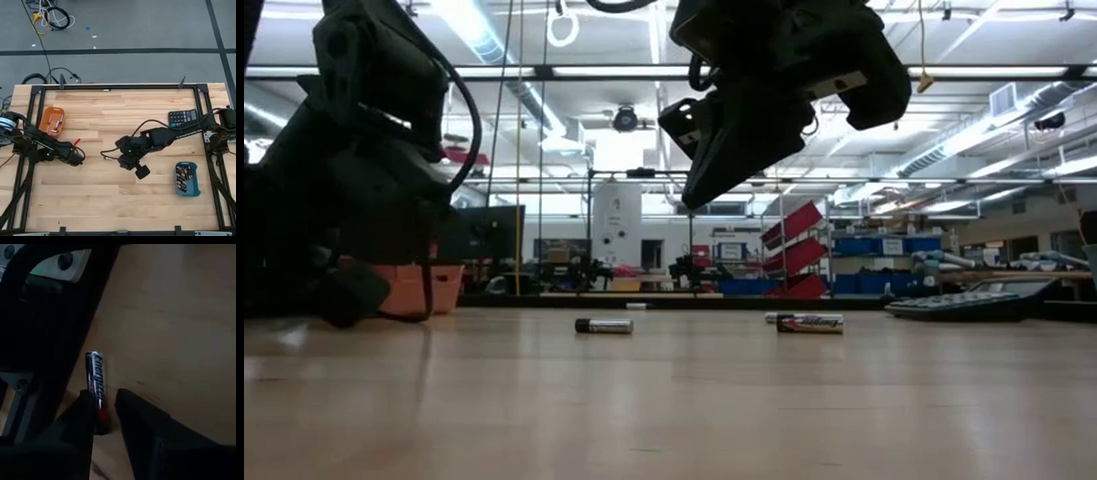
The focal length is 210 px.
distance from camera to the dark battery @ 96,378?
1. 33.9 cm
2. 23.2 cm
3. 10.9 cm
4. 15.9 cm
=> 3
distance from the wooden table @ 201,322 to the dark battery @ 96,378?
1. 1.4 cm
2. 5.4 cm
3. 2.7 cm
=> 2
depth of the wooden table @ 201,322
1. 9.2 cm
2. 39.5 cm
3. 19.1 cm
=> 1
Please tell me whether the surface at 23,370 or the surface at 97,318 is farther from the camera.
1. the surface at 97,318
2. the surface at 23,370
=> 1
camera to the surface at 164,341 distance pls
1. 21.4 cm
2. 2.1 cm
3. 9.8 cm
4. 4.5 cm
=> 3
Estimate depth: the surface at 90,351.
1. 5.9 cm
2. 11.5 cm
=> 2
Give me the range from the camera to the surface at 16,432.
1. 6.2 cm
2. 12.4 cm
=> 2
